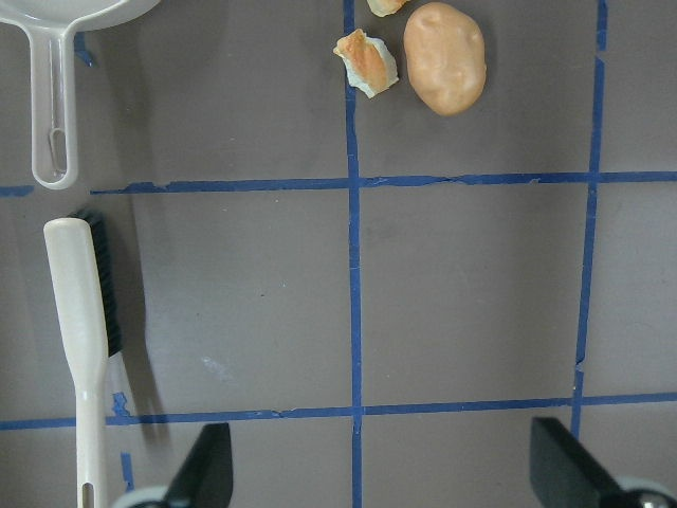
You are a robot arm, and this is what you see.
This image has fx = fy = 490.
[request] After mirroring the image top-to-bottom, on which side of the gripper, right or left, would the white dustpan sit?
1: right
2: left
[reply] 2
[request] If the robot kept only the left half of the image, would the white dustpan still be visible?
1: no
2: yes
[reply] 2
